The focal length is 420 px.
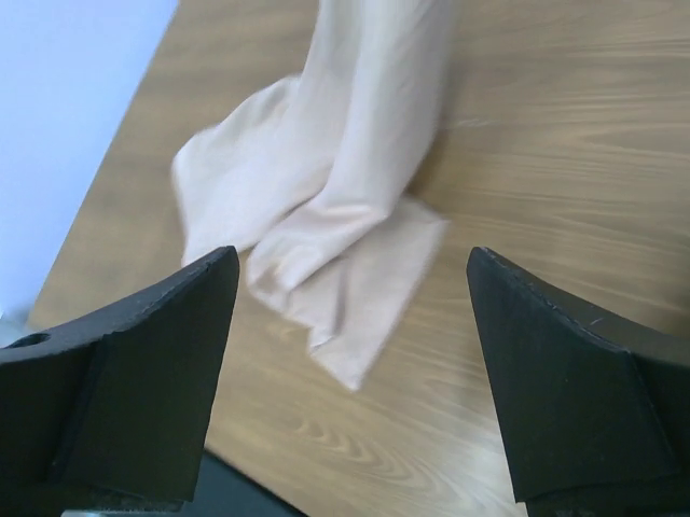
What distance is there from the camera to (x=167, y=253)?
0.598 meters

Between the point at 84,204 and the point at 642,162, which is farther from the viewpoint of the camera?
the point at 84,204

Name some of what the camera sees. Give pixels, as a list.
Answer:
- shirt [356,183]

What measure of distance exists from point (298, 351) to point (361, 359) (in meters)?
0.076

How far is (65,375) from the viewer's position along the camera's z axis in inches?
2.58

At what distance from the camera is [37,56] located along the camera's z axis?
2.158 feet

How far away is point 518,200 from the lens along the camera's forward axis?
1.229 ft

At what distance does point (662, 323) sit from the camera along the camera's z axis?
0.294 m

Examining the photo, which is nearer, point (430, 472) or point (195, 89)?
point (430, 472)

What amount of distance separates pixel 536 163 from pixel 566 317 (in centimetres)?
32.6

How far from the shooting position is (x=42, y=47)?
66.2cm

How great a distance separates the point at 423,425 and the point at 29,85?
745 mm

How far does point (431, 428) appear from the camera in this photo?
1.152ft

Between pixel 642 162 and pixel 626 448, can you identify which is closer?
pixel 626 448

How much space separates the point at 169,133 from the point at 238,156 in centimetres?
19.6

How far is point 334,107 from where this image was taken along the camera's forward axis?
480mm

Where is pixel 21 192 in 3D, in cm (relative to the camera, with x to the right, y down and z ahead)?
(-51.7, -8.2, 66.4)

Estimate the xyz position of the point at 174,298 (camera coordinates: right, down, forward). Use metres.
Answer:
(-0.042, 0.013, 0.100)
